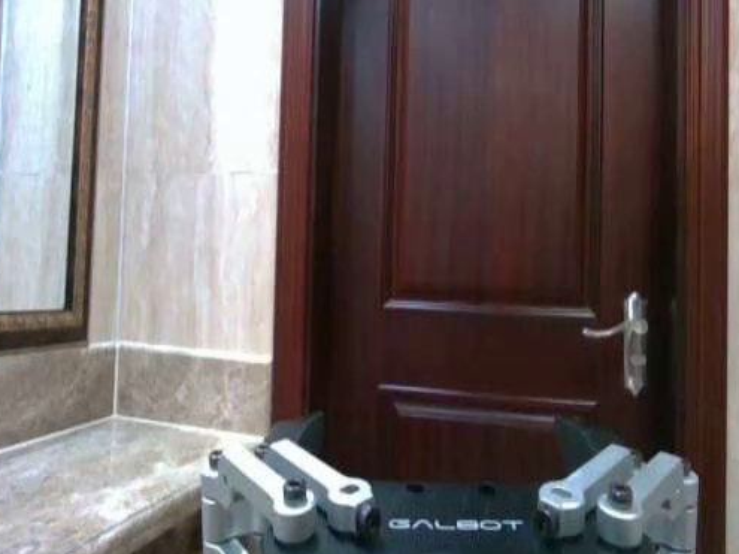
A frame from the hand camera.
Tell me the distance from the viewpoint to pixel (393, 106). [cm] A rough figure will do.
The depth is 106 centimetres.
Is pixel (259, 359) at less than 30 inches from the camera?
no
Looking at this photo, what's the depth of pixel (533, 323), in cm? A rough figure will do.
96 centimetres.
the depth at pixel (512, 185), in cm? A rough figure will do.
Approximately 98 centimetres.
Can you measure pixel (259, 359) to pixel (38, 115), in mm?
I get 713 millimetres.
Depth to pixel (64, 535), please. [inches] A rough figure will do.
Depth: 24 inches.
